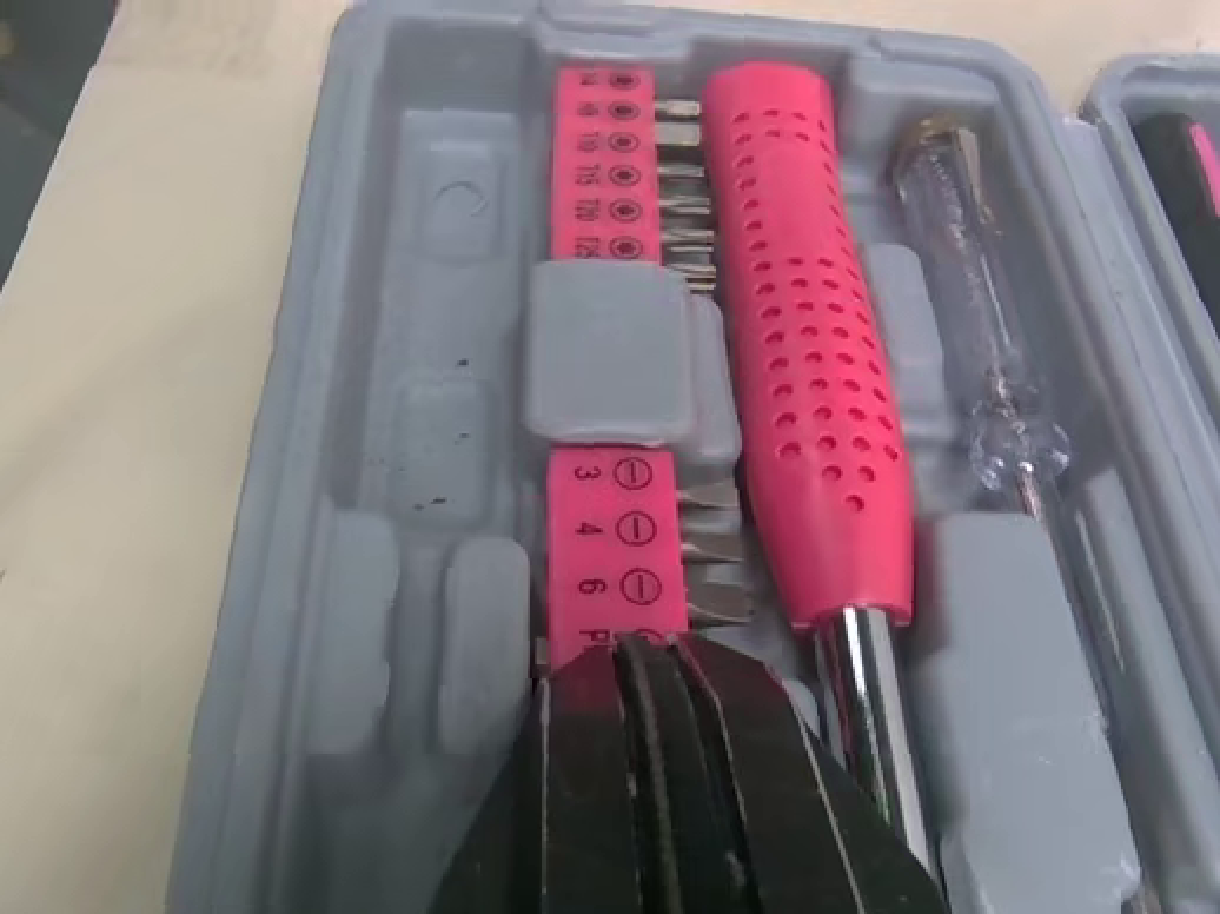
If this photo were flipped top-to-bottom, would the pink grip appear to the right or left of the pink bit strip?
=> right
Looking from the camera, where would a wedge on the pink grip stop it from drifting sideways into the pink bit strip, right or left?
=> left
Which of the pink bit strip or the pink grip has the larger y coordinate if y increases upward in the image?
=> the pink grip
